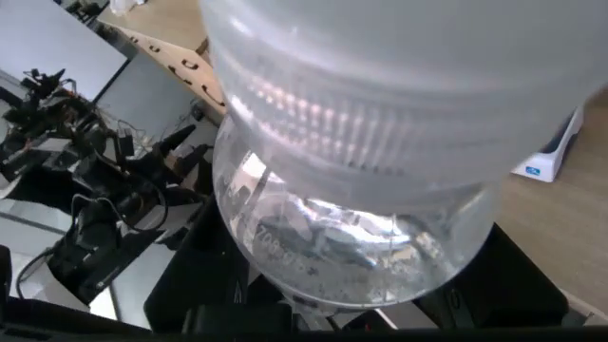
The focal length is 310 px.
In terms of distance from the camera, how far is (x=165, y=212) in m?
0.627

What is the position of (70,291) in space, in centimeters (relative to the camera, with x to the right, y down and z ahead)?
(-45.1, 23.2, 59.7)

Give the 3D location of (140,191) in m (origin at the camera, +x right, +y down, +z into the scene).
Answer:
(-0.316, 0.039, 0.599)

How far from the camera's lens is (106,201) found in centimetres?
58.3

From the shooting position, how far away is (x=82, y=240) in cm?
59.1

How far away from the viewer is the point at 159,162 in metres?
0.603

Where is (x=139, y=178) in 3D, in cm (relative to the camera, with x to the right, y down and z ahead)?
(-31.6, 1.3, 59.6)

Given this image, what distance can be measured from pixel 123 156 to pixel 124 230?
147 millimetres

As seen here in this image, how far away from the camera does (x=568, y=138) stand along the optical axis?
0.400 metres

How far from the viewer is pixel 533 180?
0.417m

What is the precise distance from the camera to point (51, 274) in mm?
585

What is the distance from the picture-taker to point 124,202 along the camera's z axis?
59.4cm

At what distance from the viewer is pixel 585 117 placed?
0.415 metres
